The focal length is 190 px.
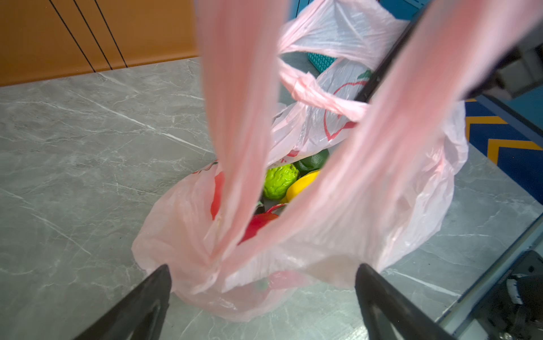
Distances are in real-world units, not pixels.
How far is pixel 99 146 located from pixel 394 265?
1.849 feet

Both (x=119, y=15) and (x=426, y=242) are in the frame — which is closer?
(x=426, y=242)

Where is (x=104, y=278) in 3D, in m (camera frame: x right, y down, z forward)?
(-0.220, 0.145, 0.261)

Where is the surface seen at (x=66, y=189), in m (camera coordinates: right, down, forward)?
(-0.328, 0.036, 0.315)

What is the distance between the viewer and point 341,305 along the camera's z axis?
0.912ft

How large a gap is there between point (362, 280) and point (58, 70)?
2.301 feet

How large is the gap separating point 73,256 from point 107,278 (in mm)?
60

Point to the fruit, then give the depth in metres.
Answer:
[278,182], 0.320 metres

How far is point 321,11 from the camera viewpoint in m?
0.137

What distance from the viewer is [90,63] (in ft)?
1.553

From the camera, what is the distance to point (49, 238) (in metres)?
0.277

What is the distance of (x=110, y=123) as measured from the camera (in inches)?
15.43

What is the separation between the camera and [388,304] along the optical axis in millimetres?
72

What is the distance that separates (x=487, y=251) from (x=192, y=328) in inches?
20.15

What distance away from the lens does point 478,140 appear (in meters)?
0.529

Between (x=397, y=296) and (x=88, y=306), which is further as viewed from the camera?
(x=88, y=306)

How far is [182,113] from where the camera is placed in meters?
0.428

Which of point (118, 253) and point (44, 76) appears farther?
point (44, 76)
